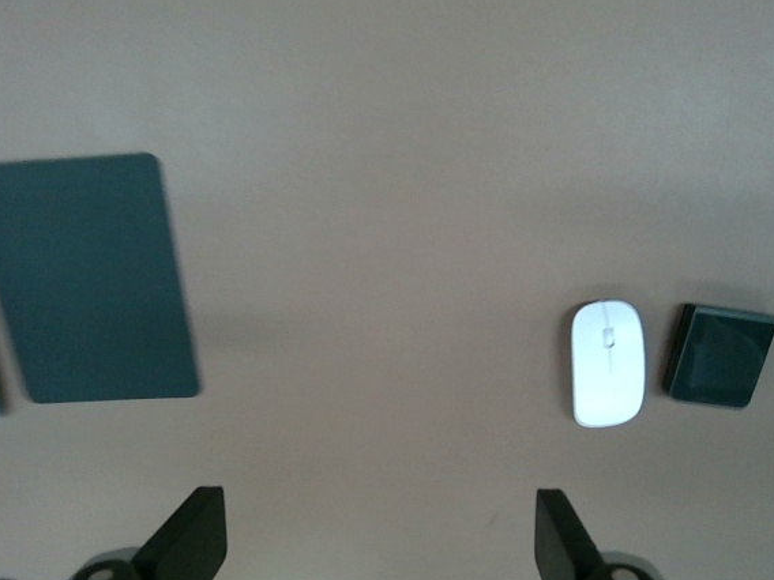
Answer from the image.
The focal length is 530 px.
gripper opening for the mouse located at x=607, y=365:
6 centimetres
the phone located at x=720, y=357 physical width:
8 centimetres
